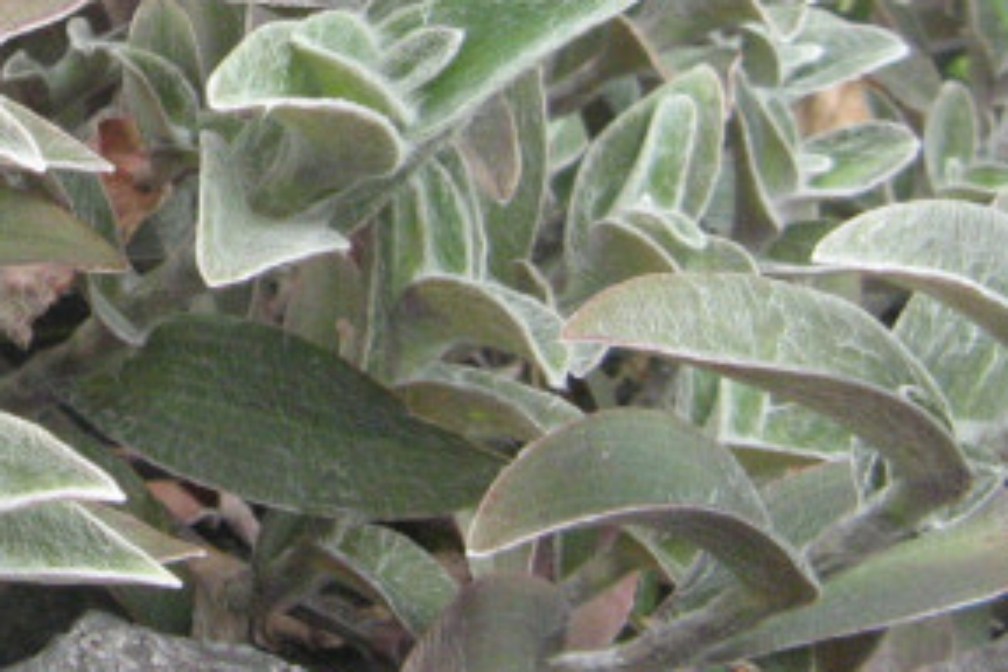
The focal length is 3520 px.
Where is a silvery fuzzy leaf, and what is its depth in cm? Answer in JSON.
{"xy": [278, 425], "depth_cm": 54.7}
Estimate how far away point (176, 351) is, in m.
0.560
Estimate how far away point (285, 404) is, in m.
0.549
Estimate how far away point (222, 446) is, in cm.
54.7
